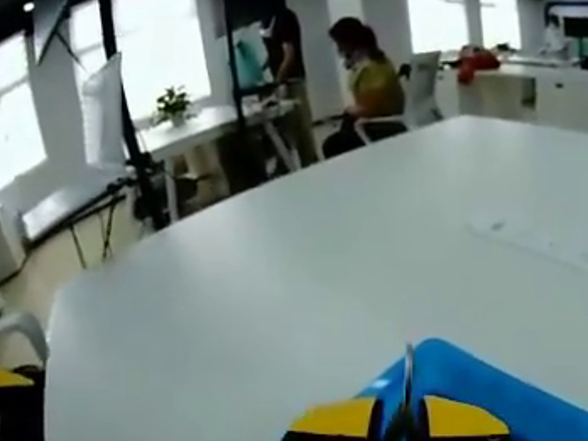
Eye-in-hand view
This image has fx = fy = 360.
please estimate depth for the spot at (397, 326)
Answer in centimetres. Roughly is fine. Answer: 30 cm
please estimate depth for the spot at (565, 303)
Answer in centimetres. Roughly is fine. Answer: 25 cm
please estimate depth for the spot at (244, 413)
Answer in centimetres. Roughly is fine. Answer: 26 cm
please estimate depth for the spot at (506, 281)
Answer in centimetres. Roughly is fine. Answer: 31 cm
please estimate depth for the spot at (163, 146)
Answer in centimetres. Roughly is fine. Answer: 192 cm
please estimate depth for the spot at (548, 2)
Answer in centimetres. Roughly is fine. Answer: 400 cm
